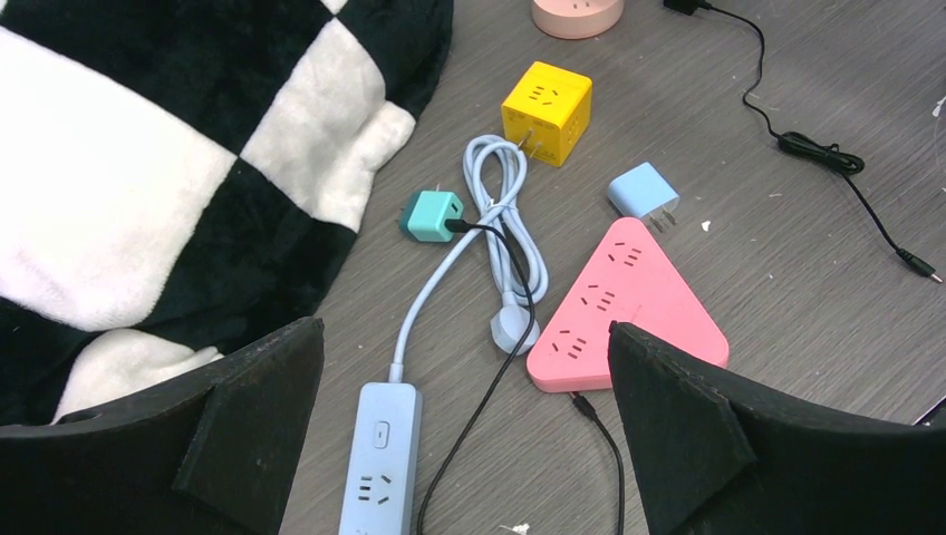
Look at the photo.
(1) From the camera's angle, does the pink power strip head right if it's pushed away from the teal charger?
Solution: Yes.
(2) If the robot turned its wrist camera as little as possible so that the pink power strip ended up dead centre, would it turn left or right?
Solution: Right.
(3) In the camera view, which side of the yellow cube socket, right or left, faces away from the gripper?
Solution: Right.
